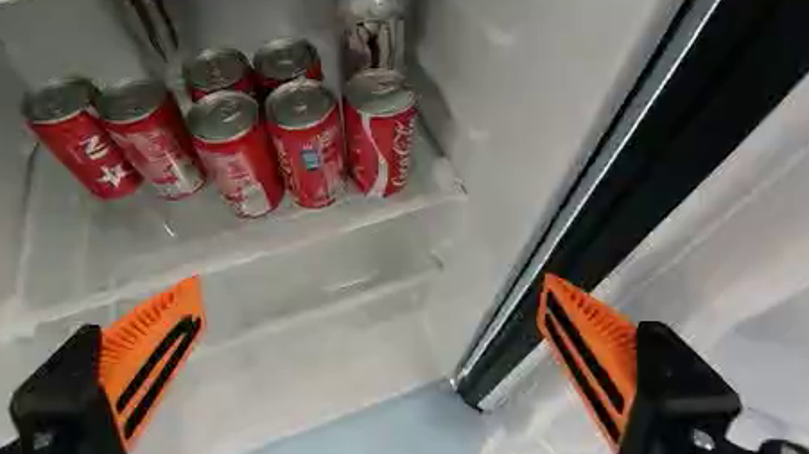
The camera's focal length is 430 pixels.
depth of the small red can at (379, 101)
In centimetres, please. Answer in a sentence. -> The camera is separated from the small red can at (379, 101) by 32.2 cm.
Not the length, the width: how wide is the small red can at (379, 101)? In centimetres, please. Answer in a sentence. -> To fit around the small red can at (379, 101), the fingers should spread 5.2 cm.
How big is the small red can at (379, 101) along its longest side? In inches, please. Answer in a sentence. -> Along its longest axis, the small red can at (379, 101) measures 4.3 in.
